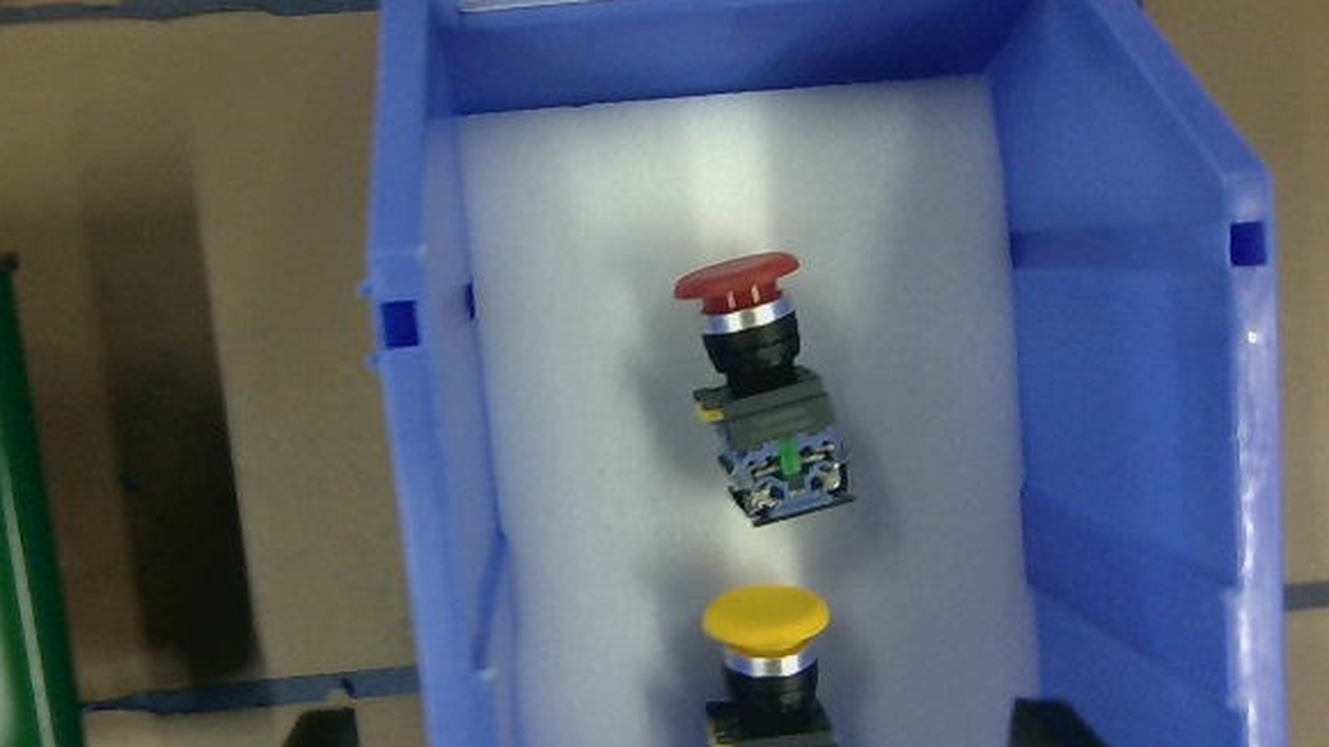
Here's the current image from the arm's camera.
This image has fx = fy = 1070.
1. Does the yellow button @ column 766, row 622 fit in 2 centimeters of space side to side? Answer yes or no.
No
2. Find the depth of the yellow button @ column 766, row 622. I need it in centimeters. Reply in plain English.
32.9 centimeters, roughly.
